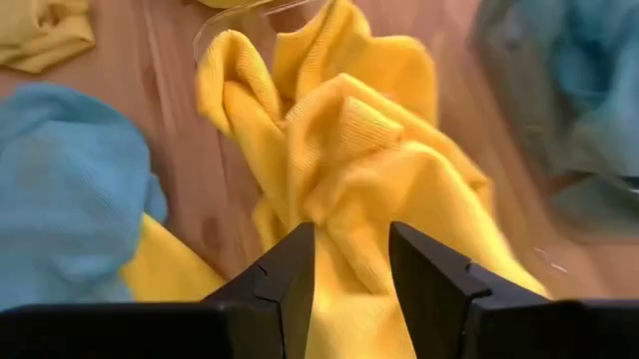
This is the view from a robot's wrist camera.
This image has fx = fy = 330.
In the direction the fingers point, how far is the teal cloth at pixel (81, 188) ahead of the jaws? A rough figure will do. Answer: 14 cm
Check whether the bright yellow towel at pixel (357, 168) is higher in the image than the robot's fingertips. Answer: yes
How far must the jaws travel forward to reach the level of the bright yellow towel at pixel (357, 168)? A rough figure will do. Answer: 8 cm
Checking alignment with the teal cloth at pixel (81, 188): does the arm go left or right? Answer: left
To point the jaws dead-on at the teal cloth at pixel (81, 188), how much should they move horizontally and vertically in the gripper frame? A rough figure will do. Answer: 20 cm left; 4 cm down
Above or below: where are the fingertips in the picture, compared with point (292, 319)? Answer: above
